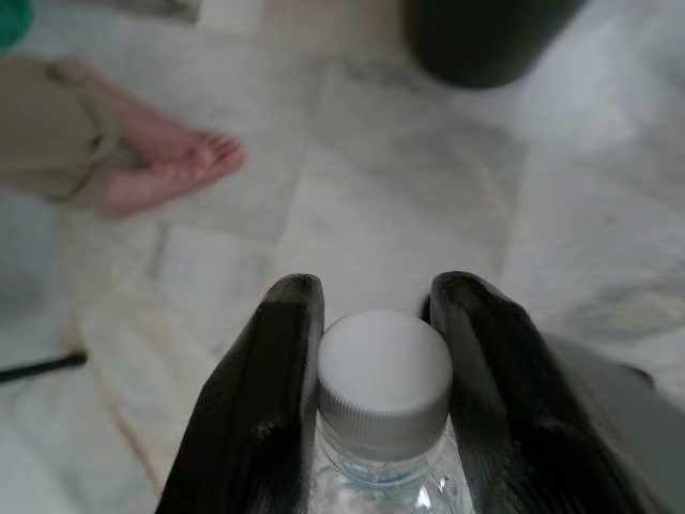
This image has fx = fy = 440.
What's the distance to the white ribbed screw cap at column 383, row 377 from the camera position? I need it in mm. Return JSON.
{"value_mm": 79}
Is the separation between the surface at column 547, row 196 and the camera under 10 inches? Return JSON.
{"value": false}
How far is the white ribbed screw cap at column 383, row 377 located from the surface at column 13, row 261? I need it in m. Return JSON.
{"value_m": 0.949}
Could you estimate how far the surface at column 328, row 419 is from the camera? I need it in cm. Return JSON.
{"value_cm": 8.2}
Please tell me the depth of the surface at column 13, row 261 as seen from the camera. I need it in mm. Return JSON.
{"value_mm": 798}
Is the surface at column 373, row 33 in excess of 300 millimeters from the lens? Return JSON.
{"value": true}
